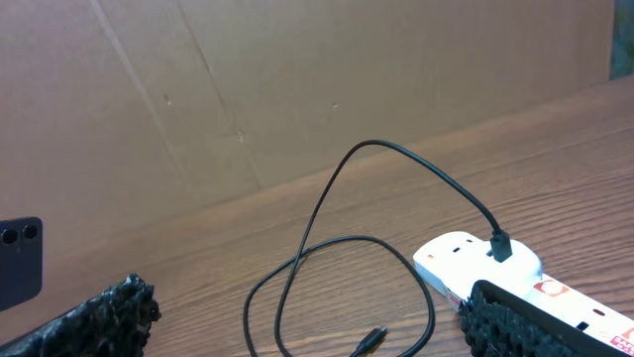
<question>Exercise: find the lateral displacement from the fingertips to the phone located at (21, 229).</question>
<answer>left by 25 centimetres</answer>
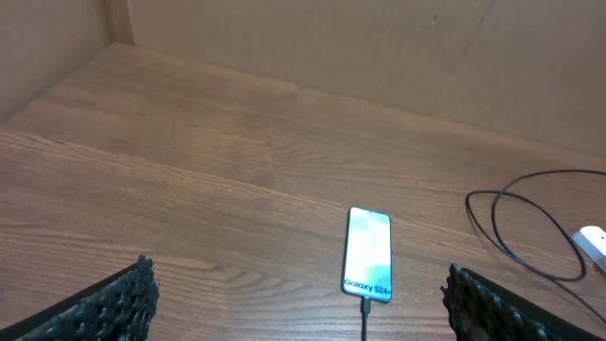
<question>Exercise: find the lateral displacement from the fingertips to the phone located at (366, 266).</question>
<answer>right by 10 centimetres</answer>
